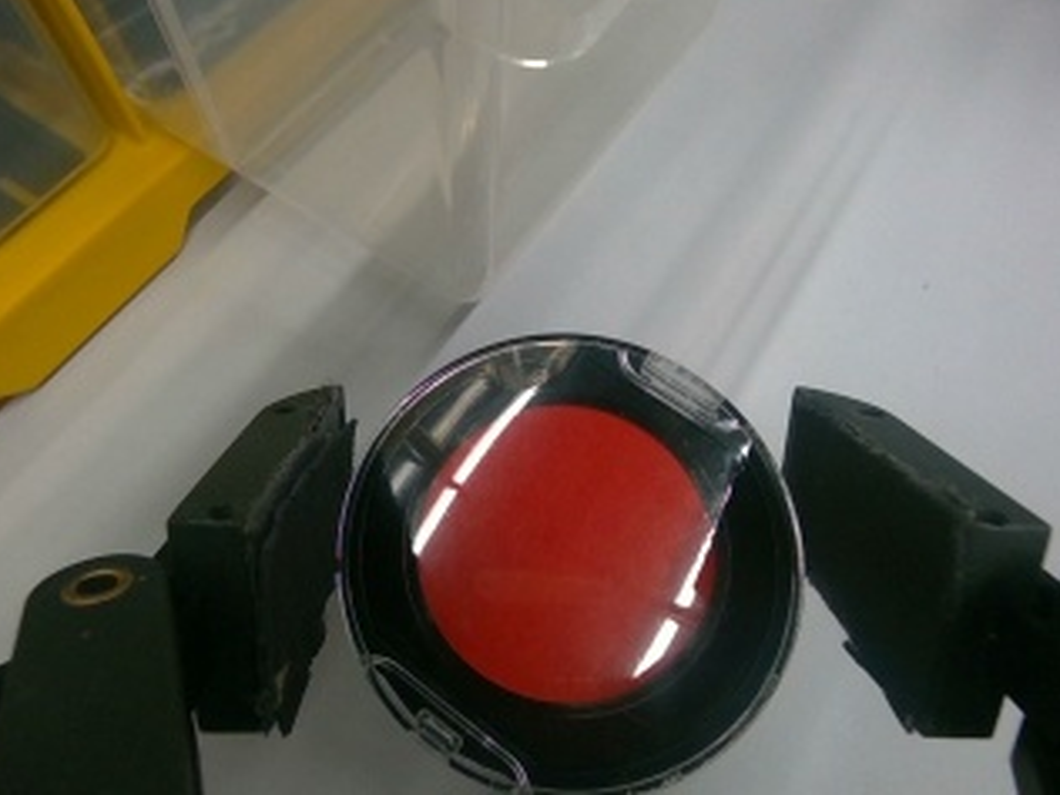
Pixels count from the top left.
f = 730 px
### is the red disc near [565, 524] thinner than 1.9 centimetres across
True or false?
false

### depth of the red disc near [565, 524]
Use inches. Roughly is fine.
3 inches

